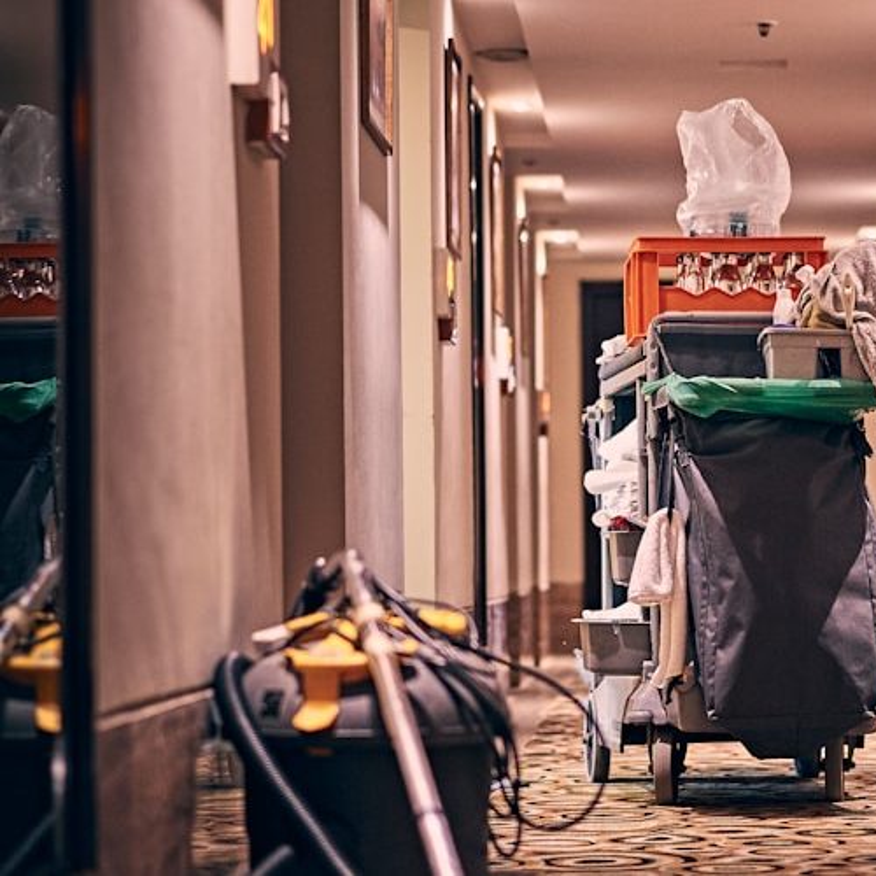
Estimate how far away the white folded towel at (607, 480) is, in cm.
639.8
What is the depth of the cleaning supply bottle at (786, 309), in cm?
576.2
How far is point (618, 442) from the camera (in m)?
6.45
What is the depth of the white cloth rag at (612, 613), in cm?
598.4
